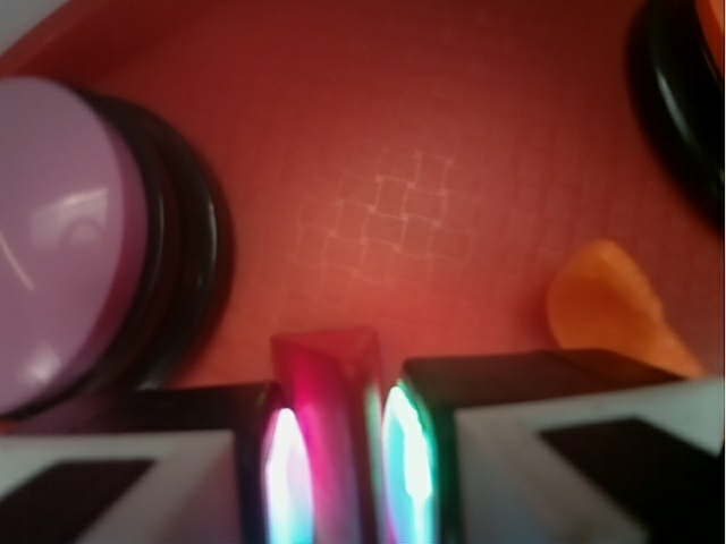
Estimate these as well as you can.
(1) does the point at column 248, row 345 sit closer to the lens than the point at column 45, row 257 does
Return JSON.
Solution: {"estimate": false}
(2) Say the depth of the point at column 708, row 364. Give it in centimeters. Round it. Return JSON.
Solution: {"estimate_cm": 9}
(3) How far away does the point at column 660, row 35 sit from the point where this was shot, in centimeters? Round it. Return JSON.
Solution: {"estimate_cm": 8}
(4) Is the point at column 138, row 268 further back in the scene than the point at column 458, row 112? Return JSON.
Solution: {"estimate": false}
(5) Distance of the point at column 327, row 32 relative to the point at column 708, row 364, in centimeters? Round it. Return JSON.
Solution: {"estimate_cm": 13}
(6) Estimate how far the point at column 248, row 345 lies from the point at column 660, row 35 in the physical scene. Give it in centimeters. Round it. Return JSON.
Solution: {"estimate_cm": 13}
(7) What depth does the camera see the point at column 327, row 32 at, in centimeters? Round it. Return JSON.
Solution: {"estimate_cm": 10}
